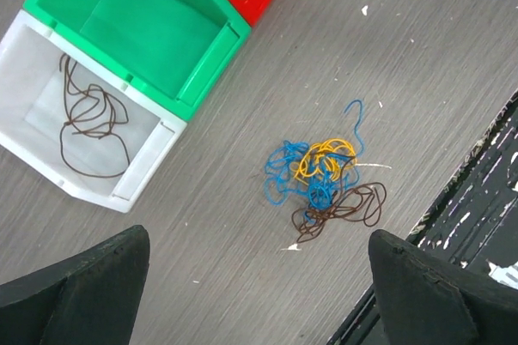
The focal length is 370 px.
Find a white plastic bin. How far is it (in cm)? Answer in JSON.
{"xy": [12, 106], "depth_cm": 40.4}
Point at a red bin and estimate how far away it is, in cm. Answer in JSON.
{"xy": [252, 3], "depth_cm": 37.5}
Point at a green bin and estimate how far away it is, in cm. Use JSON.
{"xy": [161, 29], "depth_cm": 42.1}
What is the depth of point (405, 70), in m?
0.417
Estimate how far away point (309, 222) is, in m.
0.430
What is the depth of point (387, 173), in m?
0.425
